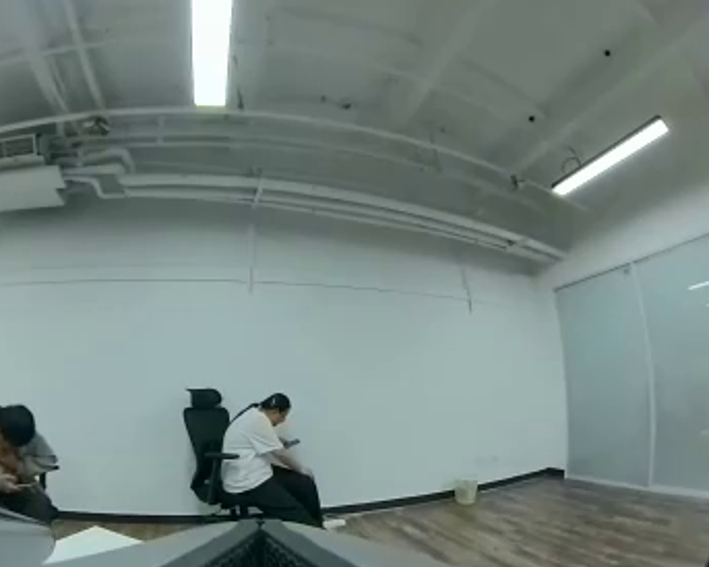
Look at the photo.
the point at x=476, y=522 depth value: 2.1 m
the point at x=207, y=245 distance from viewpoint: 2.7 m
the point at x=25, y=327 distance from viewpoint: 1.7 m
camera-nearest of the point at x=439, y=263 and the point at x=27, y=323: The point at x=27, y=323
